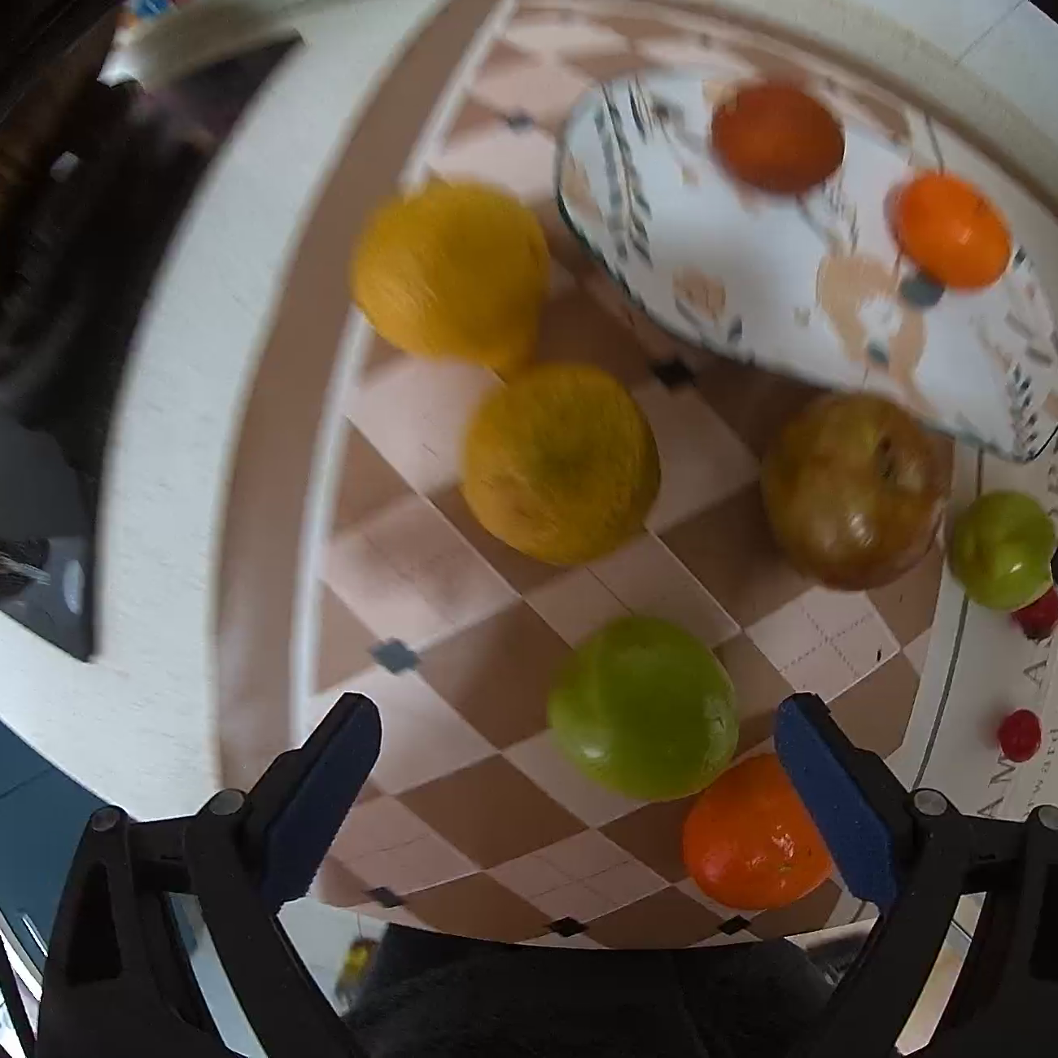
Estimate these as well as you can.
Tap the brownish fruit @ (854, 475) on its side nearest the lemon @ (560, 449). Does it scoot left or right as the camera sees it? right
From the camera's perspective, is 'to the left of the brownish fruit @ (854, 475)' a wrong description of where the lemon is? no
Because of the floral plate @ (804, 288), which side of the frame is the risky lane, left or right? right
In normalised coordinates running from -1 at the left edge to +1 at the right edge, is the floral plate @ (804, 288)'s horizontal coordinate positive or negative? positive
